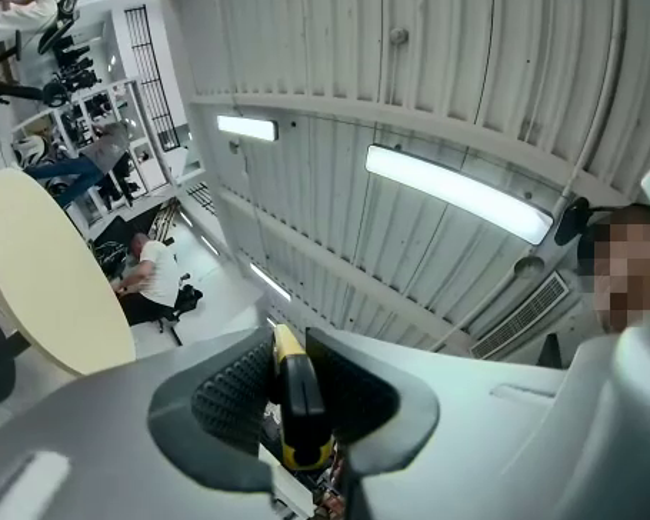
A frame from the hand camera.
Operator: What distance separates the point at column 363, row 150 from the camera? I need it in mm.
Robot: 1721 mm
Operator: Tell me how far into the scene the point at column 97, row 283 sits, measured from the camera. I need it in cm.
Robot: 81.8 cm
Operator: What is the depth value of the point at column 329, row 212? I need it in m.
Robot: 2.496 m
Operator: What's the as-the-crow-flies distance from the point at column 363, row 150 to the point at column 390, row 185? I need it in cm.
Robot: 37.9 cm
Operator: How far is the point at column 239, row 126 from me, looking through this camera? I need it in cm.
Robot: 195.8 cm
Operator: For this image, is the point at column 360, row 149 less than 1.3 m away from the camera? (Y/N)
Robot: N
